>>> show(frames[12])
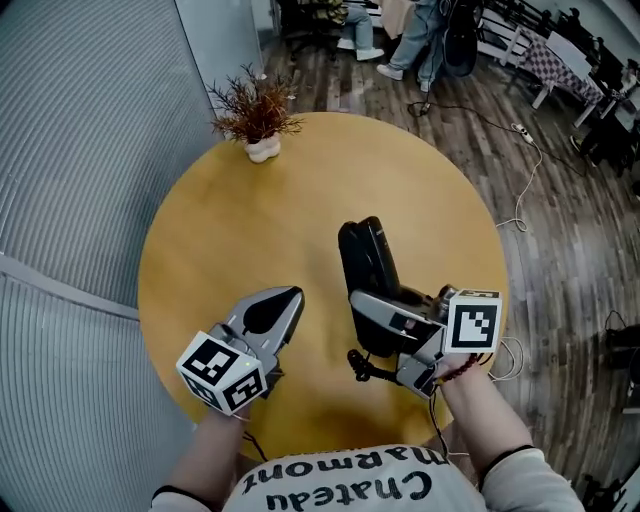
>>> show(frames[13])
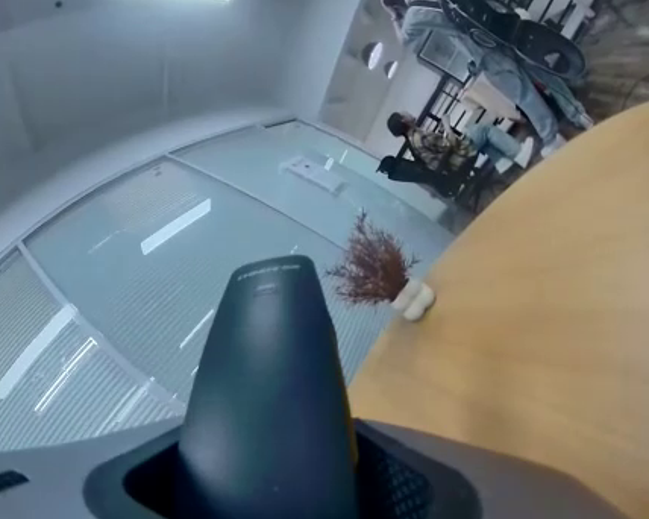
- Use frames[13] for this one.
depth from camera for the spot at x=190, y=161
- about 1.35 metres
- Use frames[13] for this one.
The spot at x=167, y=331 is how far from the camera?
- about 0.65 metres
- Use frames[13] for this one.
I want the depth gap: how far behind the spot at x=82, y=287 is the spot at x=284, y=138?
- about 1.51 metres
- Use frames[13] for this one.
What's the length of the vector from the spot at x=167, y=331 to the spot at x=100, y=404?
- about 0.33 metres
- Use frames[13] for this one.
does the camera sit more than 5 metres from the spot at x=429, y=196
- no
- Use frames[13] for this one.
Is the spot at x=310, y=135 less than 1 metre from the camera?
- no
